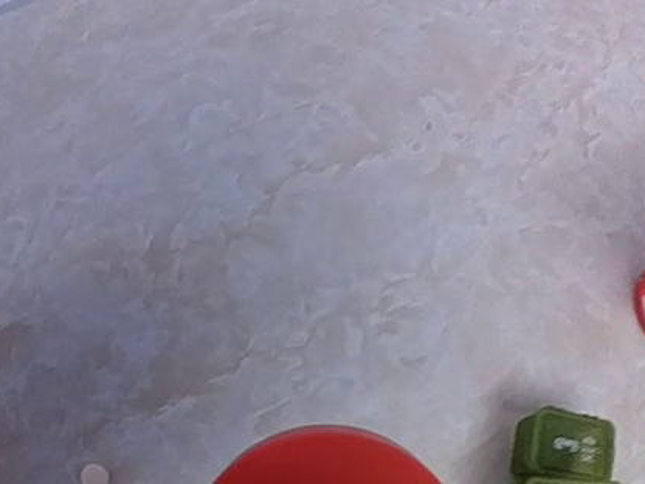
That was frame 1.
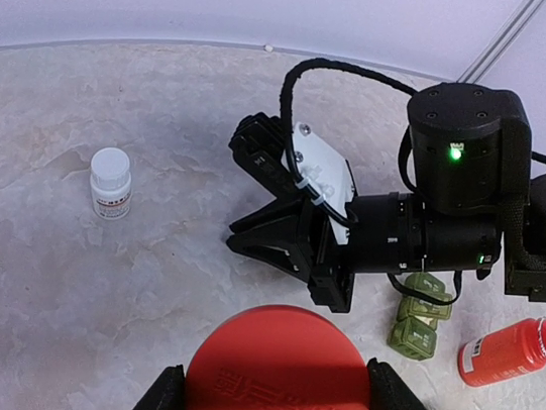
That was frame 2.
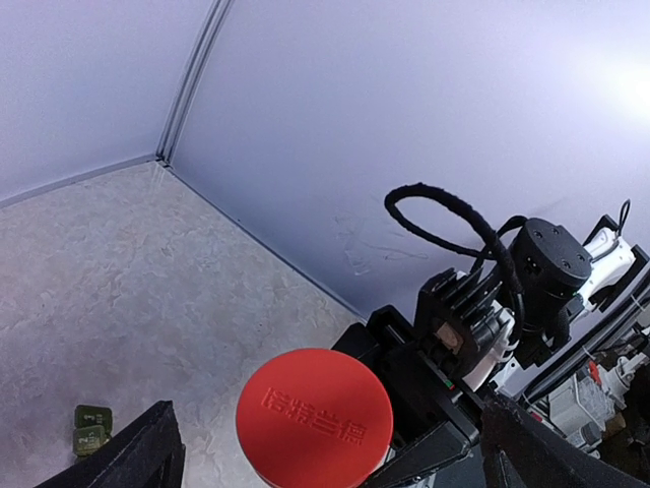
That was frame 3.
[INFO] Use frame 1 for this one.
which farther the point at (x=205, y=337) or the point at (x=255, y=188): point at (x=255, y=188)
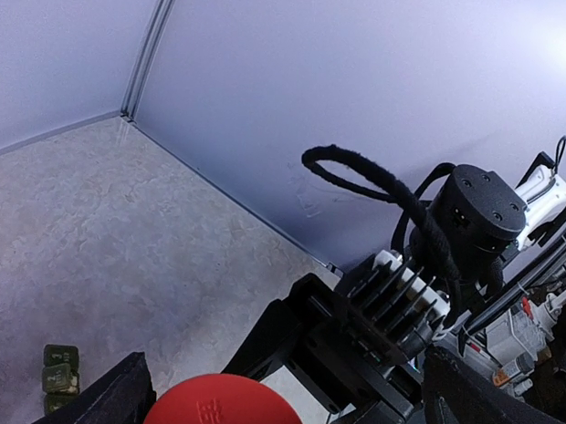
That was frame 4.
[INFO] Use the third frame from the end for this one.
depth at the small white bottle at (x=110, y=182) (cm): 24
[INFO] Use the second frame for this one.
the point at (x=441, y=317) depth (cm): 29
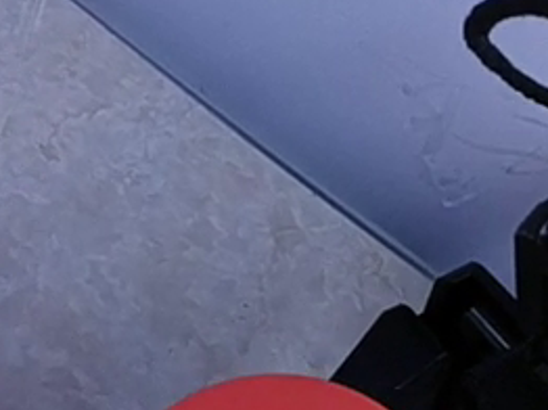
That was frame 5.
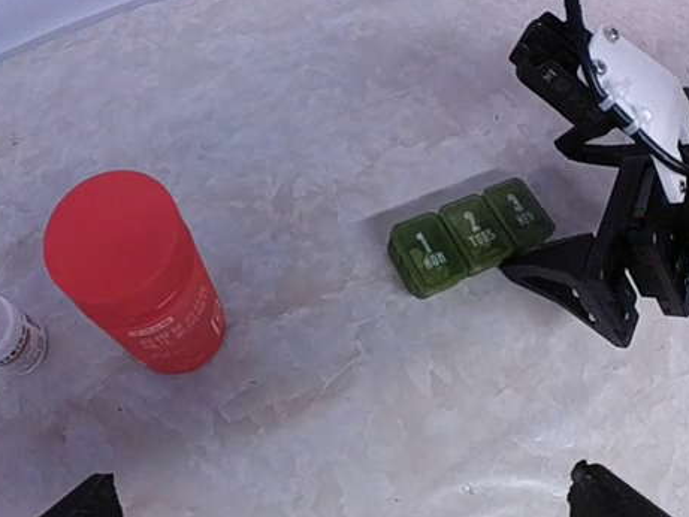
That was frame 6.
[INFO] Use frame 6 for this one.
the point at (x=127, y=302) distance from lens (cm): 16
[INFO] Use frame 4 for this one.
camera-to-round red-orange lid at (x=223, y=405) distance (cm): 8
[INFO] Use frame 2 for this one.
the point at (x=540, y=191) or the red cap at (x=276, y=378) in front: red cap at (x=276, y=378)
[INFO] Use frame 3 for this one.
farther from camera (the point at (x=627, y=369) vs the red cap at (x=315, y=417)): point at (x=627, y=369)
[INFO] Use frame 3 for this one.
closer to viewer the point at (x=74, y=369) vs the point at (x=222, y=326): point at (x=74, y=369)
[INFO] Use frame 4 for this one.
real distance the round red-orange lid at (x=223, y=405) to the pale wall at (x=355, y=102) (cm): 58
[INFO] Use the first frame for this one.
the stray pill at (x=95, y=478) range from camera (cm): 19
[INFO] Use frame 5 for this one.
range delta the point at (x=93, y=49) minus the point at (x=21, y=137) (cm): 13
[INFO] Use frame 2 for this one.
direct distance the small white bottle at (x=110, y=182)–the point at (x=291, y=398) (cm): 21
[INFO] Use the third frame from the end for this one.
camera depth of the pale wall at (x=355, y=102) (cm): 58
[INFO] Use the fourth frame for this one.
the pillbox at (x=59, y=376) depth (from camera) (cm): 24
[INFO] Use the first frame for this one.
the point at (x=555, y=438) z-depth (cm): 20
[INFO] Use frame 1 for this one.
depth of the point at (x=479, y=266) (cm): 26
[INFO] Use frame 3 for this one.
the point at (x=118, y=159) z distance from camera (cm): 68
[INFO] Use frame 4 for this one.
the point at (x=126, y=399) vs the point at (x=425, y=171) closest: point at (x=126, y=399)
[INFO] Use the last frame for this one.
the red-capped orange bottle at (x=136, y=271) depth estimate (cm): 16
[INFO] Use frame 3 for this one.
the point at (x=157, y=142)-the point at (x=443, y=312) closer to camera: point at (x=443, y=312)
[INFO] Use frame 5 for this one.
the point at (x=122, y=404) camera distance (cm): 45
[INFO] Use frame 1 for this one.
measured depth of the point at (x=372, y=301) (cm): 24
